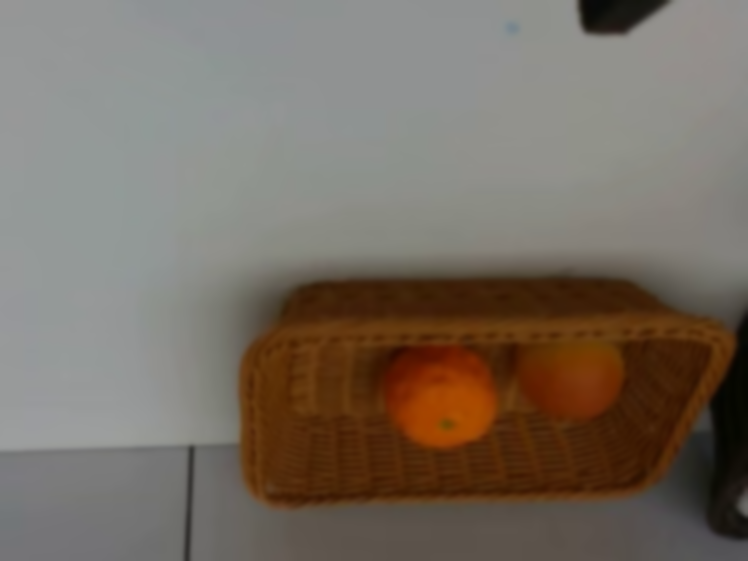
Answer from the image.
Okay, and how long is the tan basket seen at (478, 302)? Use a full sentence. Measured end to end, the tan basket seen at (478, 302) is approximately 306 mm.
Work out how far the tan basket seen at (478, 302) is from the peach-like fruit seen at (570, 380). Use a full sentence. The estimated distance from the peach-like fruit seen at (570, 380) to the tan basket seen at (478, 302) is 81 mm.
